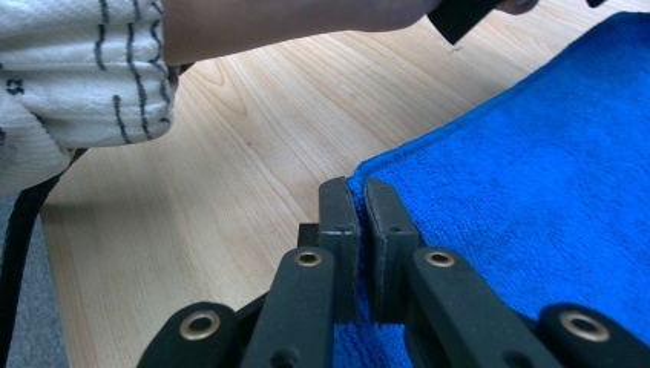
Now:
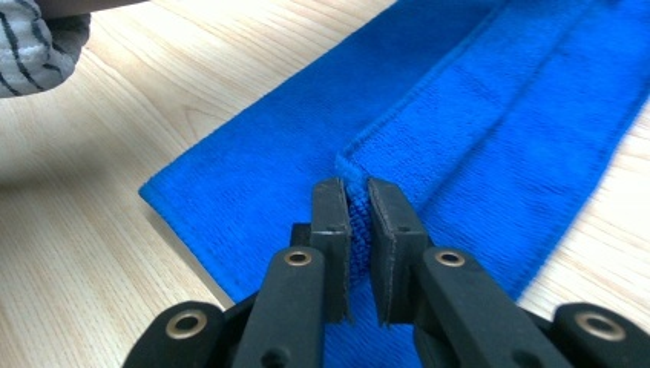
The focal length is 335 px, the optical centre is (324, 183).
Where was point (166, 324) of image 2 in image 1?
on the gripper
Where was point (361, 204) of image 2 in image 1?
moved
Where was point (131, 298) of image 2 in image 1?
out of view
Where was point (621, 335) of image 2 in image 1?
on the gripper
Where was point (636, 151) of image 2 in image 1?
out of view
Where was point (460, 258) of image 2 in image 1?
on the gripper
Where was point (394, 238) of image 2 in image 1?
on the gripper
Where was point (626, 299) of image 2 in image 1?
out of view
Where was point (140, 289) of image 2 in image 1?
out of view
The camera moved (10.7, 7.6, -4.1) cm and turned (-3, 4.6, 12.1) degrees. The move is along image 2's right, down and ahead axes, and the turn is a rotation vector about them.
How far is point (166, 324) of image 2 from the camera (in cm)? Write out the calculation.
Same point in image 1: it moves with the camera, so can't triangulate
Estimated depth ~ 5.5 cm
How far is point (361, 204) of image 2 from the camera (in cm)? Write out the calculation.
Same point in image 1: it moved, so can't triangulate
Estimated depth ~ 9.8 cm
